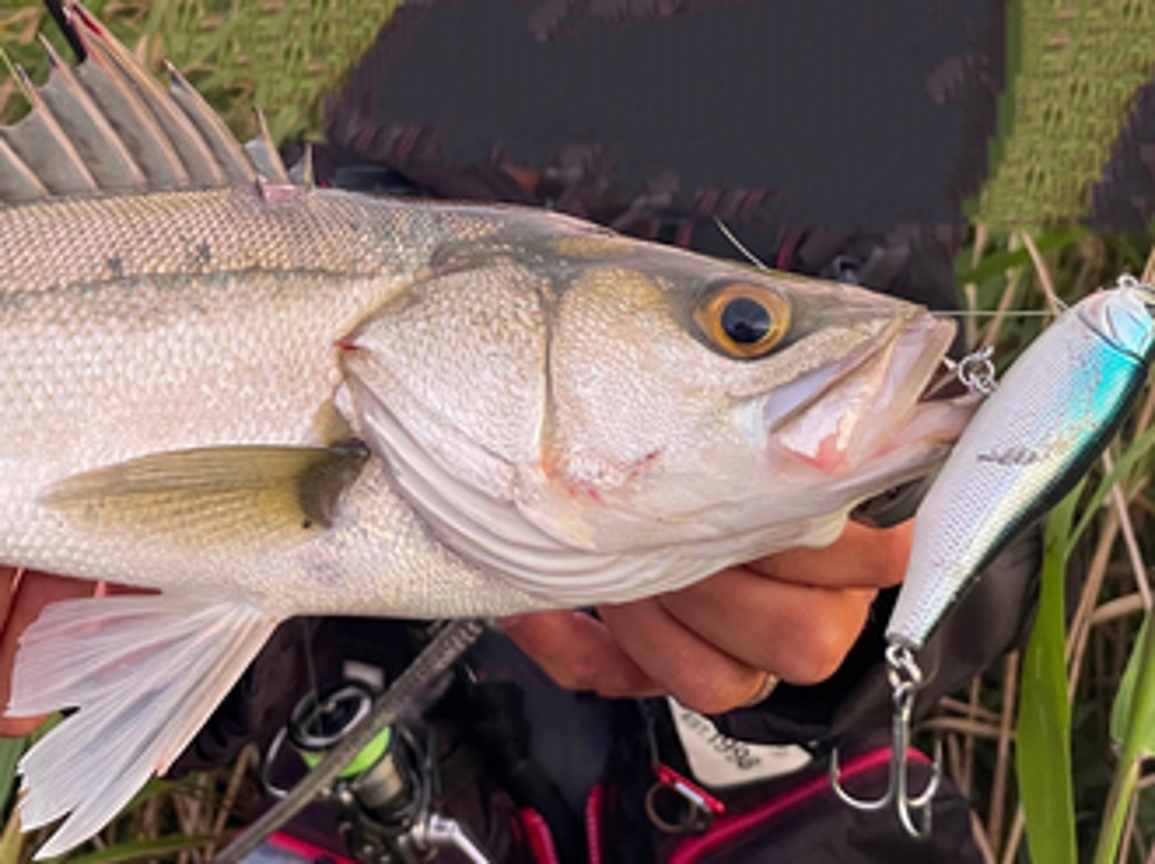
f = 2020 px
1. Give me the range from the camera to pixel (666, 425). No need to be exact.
50 centimetres
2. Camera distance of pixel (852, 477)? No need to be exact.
47 centimetres
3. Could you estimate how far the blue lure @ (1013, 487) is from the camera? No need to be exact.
45 centimetres
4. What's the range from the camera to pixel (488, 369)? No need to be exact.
52 centimetres
